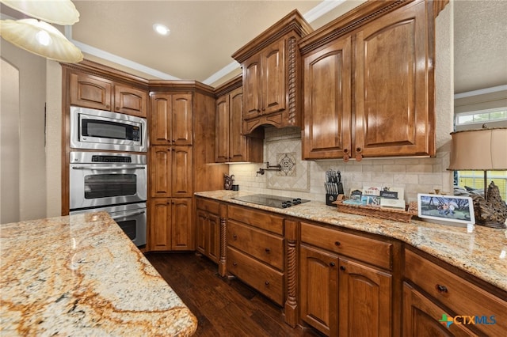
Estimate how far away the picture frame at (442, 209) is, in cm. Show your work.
Edge pixels: (417, 206), (474, 210)
Physical size: about 35.6 cm
Apparent size = sqrt((474 - 417)^2 + (210 - 206)^2) = 57 px
Focal length: about 190 px
Distance from the camera = focal length * physical size / apparent size = 190 * 35.6 / 57 = 118.7 cm
